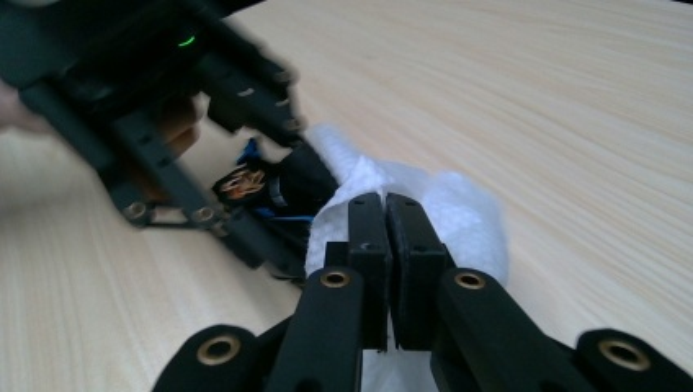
> Depth reading at the car @ column 285, row 185?
14.8 cm
> Distance between the spot at column 358, row 271 and the car @ column 285, row 185 please
8.1 cm
> Next, the distance between the spot at column 558, row 319 and the wipe @ column 442, row 203.
9.1 cm
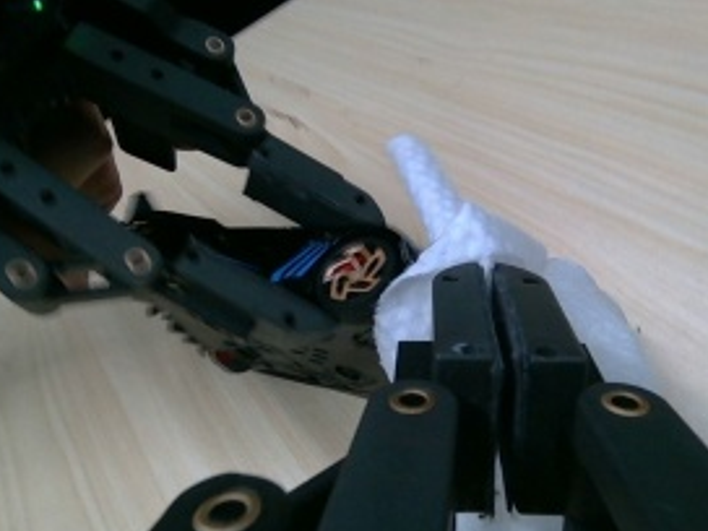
> Depth reading at the white wipe @ column 451, row 235?
11.8 cm
> Distance between the white wipe @ column 451, row 235 and the spot at column 196, row 27 please
9.8 cm
> Next, the distance between the spot at column 16, row 488 and the spot at column 488, row 334.
22.9 cm
